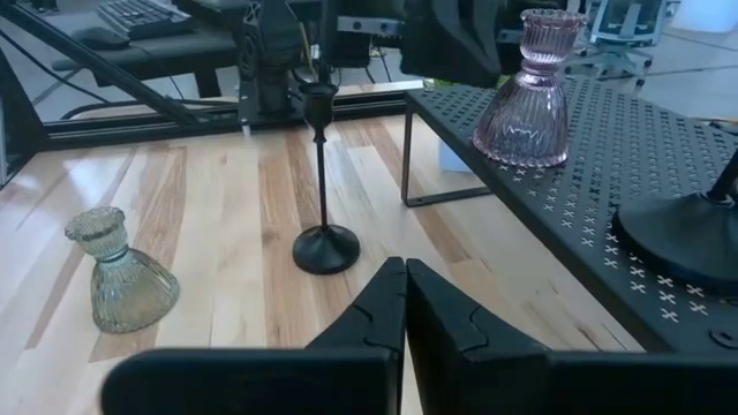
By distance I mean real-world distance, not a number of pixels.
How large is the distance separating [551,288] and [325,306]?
0.207m

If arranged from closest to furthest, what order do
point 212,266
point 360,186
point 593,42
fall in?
point 212,266
point 360,186
point 593,42

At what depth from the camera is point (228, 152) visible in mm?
557

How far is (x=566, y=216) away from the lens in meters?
0.210

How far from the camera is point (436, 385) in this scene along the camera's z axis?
0.072 m

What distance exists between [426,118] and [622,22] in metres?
4.083

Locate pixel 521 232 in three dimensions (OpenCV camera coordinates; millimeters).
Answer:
(167, 24, 411)

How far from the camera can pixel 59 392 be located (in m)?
0.264

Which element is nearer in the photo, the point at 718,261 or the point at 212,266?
the point at 718,261

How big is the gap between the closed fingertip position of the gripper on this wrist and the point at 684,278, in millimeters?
146

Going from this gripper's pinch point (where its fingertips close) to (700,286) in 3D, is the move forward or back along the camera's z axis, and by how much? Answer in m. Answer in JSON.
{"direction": "forward", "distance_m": 0.058}

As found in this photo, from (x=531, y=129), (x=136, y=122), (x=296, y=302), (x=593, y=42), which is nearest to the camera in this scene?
(x=531, y=129)

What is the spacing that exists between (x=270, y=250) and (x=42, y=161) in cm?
40.2

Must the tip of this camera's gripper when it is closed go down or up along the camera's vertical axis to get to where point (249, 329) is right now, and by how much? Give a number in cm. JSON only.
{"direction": "down", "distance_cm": 7.9}

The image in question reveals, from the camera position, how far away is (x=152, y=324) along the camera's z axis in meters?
0.311

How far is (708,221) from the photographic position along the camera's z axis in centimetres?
17.4

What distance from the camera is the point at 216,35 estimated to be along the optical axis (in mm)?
864

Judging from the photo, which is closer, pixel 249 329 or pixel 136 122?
pixel 249 329

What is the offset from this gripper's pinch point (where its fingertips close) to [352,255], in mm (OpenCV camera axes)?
(-27, 25, 262)

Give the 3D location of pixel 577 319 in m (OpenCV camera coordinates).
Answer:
(0.176, 0.093, 0.318)

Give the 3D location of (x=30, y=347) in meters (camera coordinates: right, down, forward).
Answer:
(-0.265, 0.107, 0.292)

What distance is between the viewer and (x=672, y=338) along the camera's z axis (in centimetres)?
14.7

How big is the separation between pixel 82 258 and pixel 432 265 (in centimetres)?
34.9

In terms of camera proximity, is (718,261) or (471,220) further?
(471,220)

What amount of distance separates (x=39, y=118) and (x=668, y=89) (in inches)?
166.55

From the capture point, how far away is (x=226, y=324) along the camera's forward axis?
312 mm

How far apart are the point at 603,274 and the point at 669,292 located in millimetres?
27
